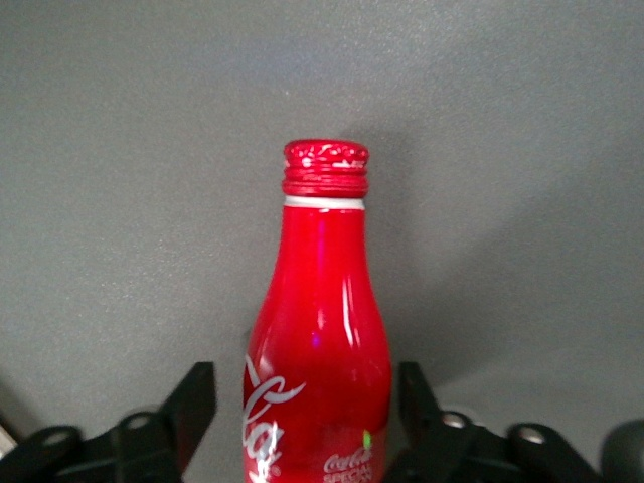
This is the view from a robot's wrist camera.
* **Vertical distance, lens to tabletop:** 15.3 centimeters
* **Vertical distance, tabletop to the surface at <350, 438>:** 4.5 centimeters
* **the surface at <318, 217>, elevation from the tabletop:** 3.5 centimeters
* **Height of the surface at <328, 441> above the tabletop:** 4.7 centimeters
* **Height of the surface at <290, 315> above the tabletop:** 4.0 centimeters
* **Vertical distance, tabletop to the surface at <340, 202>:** 3.2 centimeters
